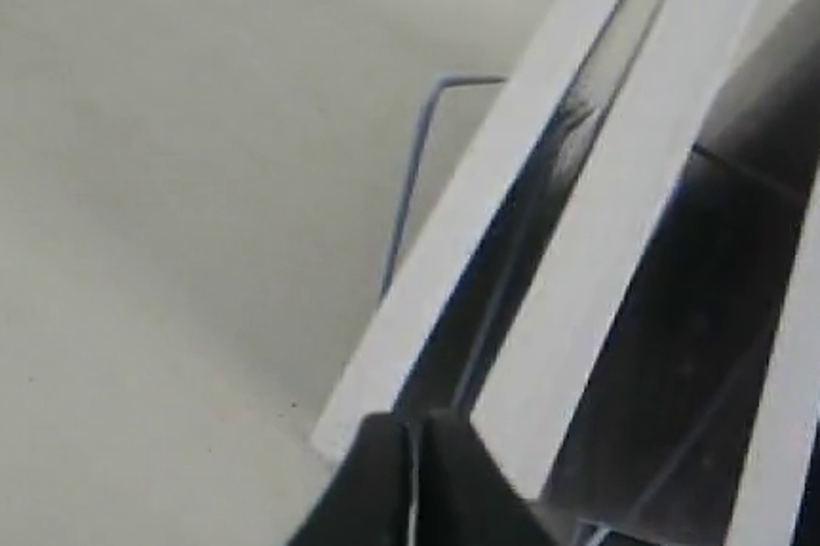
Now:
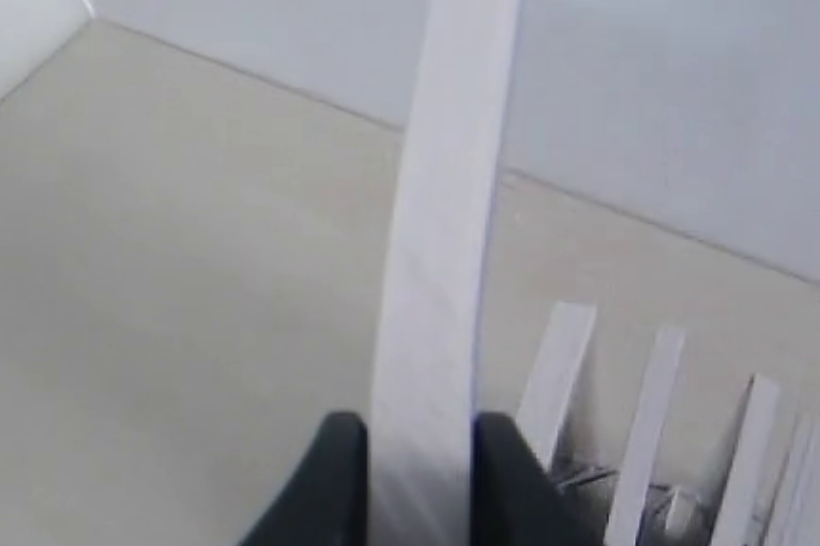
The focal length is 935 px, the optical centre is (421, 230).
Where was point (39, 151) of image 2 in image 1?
out of view
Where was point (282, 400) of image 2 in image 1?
[169, 14]
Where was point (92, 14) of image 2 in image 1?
out of view
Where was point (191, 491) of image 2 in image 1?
[39, 138]
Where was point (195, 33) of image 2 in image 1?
out of view
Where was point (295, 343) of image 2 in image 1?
out of view
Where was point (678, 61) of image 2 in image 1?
out of view
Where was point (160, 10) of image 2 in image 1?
out of view
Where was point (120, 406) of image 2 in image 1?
out of view
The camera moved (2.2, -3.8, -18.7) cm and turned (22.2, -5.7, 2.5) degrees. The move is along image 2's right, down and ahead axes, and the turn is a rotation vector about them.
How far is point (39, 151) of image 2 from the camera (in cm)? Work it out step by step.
In image 1: out of view, so can't triangulate
Estimated depth: about 82.1 cm
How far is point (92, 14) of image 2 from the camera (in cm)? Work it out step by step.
In image 1: out of view, so can't triangulate
Estimated depth: about 91.7 cm
